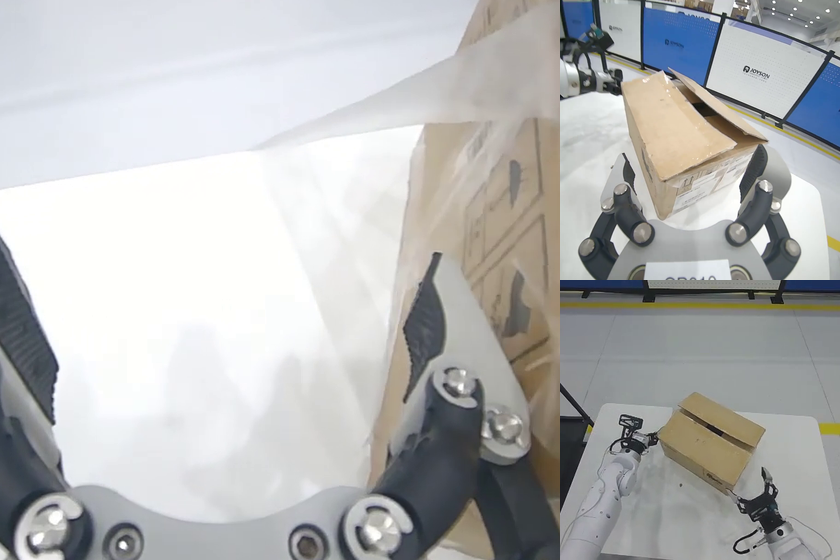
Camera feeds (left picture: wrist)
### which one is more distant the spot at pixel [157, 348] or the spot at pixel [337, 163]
The spot at pixel [337, 163]

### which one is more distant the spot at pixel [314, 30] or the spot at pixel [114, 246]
The spot at pixel [314, 30]

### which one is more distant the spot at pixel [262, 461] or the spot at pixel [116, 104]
The spot at pixel [116, 104]

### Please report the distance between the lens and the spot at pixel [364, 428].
9.2 in

